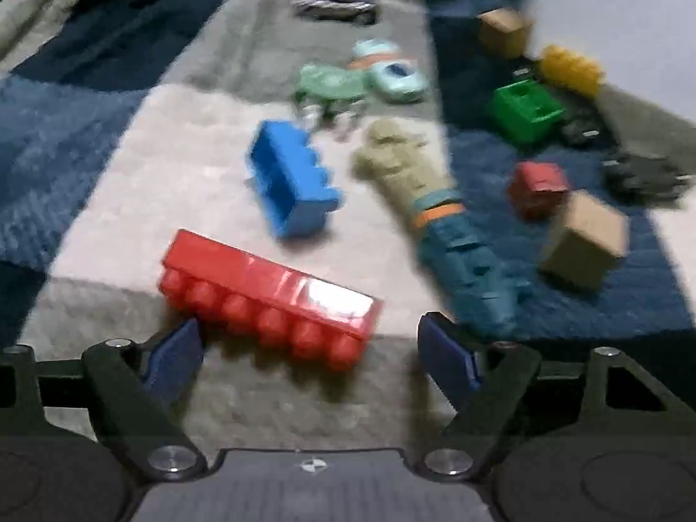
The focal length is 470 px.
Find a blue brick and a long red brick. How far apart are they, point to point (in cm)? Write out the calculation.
Blue brick: at (294, 180), depth ≈ 18.0 cm
Long red brick: at (272, 302), depth ≈ 14.4 cm
Difference across the image ≈ 4.1 cm
Depth difference = 18.0 - 14.4 = 3.6 cm
Straight-line distance = √(difference across the image² + depth difference²) = √(4.1² + 3.6²) = 5.5 cm
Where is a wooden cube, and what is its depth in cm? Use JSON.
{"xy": [585, 243], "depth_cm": 17.0}
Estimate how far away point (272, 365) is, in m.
0.15
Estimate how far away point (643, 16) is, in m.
0.24
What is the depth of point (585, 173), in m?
0.24
